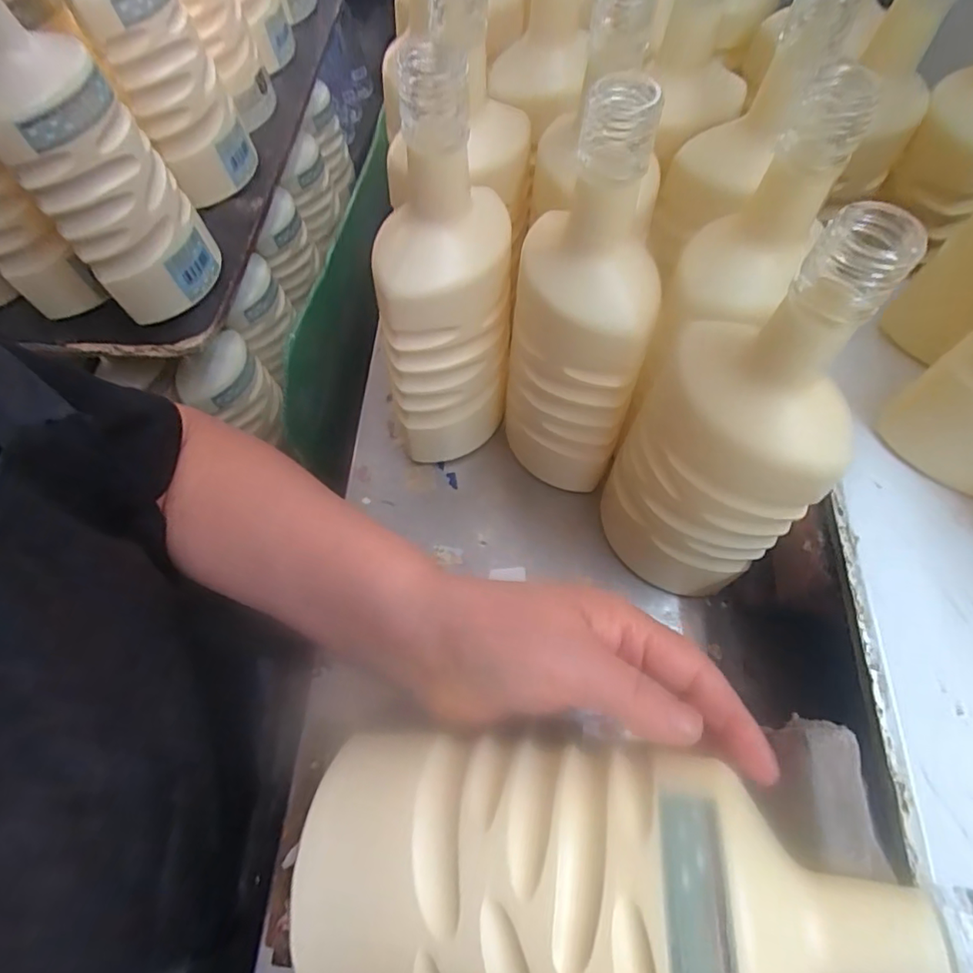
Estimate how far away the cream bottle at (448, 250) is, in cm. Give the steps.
Endpoints: (440, 45), (440, 464)
True size ~ 25.1 cm
Size in the image = 464 - 45 = 419 px
Focal length ~ 550 px
Depth = focal length * true size / size in the image = 550 * 25.1 / 419 = 32.9 cm
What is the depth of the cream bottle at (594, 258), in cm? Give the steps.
Endpoints: (610, 74), (569, 492)
True size ~ 25.0 cm
Size in the image = sqrt((610 - 569)**2 + (492 - 74)**2) = 420 px
Depth = focal length * true size / size in the image = 550 * 25.0 / 420 = 32.7 cm
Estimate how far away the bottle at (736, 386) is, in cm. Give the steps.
Endpoints: (867, 201), (670, 593)
True size ~ 22.6 cm
Size in the image = sqrt((867 - 670)**2 + (593 - 201)**2) = 439 px
Depth = focal length * true size / size in the image = 550 * 22.6 / 439 = 28.3 cm
